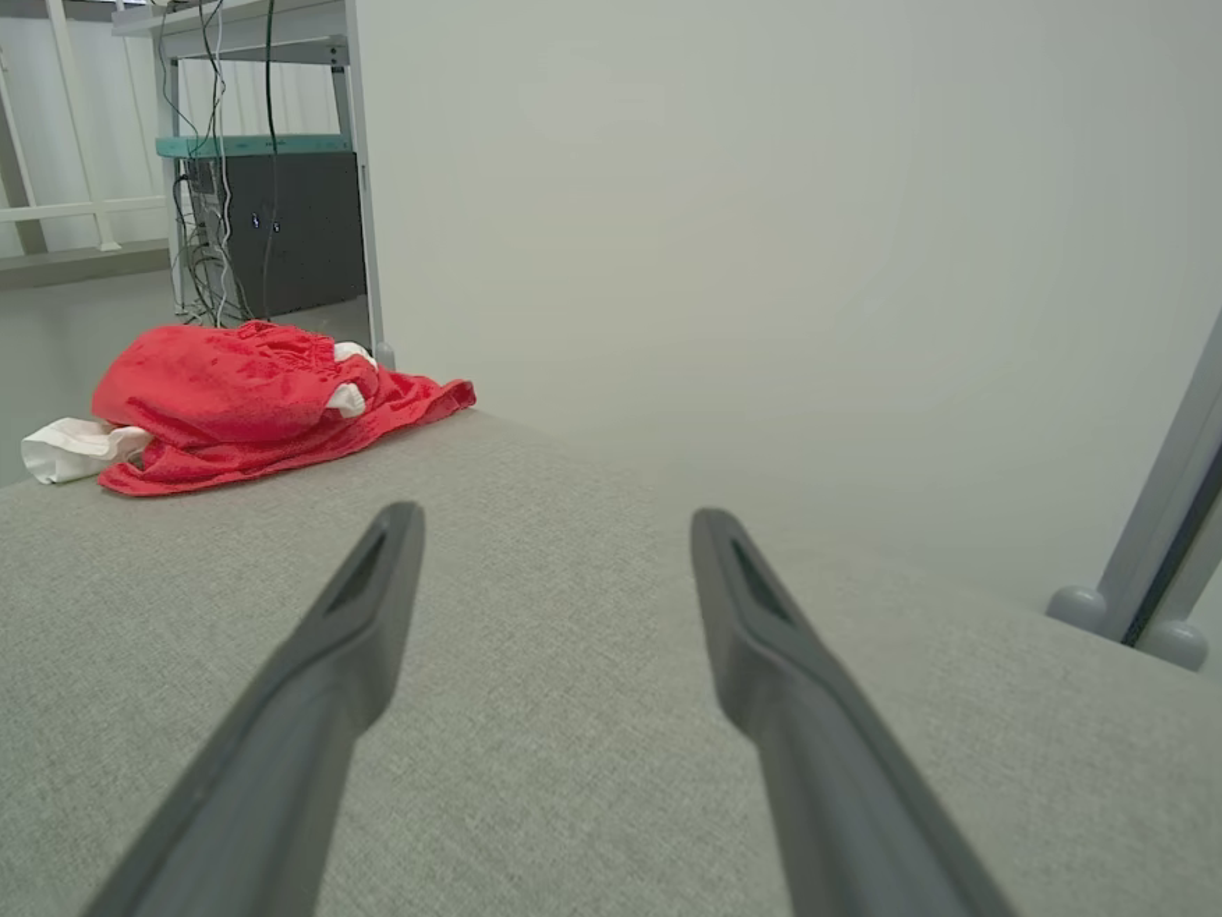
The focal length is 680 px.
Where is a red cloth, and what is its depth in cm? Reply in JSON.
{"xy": [225, 389], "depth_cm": 41.8}
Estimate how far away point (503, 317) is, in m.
0.915
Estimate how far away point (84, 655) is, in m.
0.285
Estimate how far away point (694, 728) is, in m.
0.256
